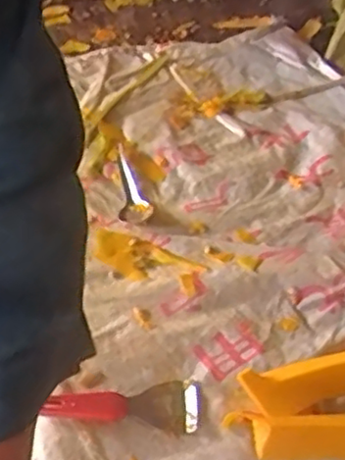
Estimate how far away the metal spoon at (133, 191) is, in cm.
86.4
